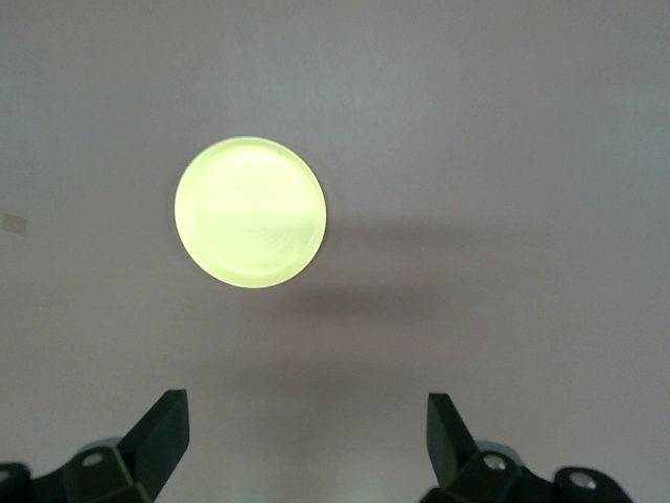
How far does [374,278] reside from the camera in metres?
0.532

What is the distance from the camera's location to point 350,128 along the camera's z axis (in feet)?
1.622

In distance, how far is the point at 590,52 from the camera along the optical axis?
47.2 cm

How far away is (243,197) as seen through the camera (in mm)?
509

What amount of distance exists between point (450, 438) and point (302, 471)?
553mm

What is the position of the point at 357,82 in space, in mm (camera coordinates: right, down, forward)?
(26, -201, 483)

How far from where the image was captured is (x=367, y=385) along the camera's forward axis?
0.562 m

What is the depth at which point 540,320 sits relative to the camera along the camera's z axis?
53.9 centimetres

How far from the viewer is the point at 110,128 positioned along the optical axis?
0.498m

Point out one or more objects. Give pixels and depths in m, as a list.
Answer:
- yellow plate (250, 210): 0.513 m

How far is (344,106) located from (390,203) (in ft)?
0.427

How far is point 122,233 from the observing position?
0.525 metres

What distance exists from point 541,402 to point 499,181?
1.037ft

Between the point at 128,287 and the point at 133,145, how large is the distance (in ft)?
0.605

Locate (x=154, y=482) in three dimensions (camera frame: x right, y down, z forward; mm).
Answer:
(-55, 70, 122)

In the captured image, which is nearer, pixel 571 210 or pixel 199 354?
pixel 571 210

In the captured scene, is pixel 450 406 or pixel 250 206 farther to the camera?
pixel 250 206

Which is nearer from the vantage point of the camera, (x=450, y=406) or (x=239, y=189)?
(x=450, y=406)
